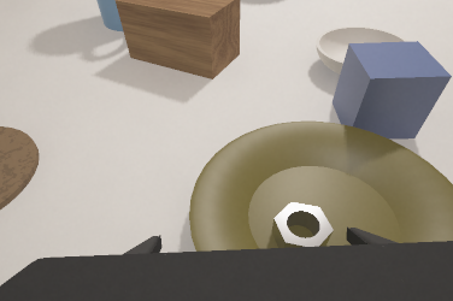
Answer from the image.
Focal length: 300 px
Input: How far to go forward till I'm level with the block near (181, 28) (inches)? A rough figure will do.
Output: 5 in
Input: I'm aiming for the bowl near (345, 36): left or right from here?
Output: right
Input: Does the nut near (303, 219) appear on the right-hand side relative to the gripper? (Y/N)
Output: Y
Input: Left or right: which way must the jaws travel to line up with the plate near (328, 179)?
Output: right
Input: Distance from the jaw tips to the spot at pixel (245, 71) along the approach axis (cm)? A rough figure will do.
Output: 16 cm
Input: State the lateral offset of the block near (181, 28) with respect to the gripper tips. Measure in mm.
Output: 51 mm to the left
